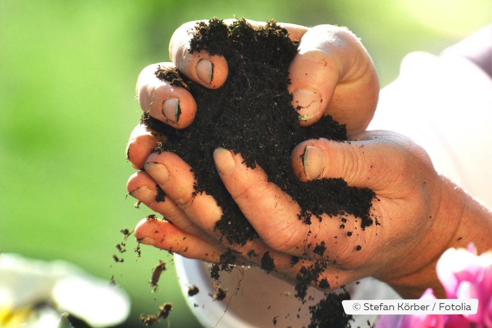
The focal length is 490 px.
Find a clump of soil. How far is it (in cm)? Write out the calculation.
Position in the image: (253, 124)
Opposite edges: (199, 24), (309, 221)
Size in pixels = sqrt((309 - 199)**2 + (221 - 24)**2) = 226 px
Physical size ~ 11.0 cm
Depth = focal length * physical size / size in pixels = 490 * 11.0 / 226 = 23.8 cm
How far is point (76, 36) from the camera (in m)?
0.311
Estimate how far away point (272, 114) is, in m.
0.237
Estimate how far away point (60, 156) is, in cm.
34.4
